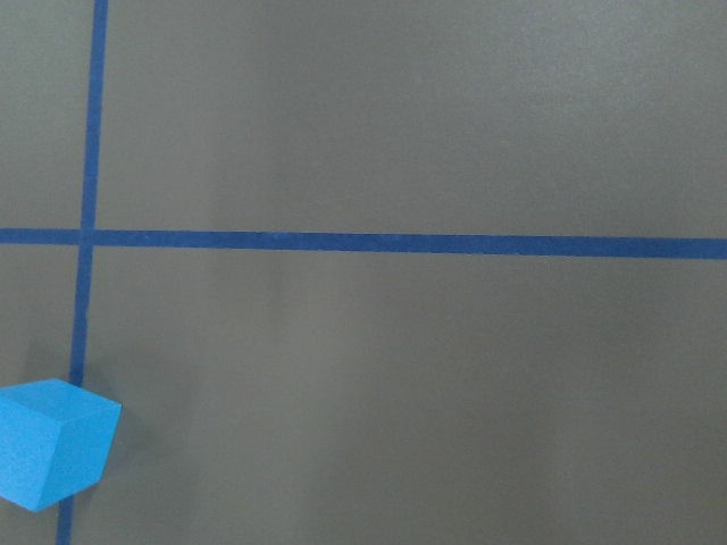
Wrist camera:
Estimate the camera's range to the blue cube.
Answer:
0.27 metres
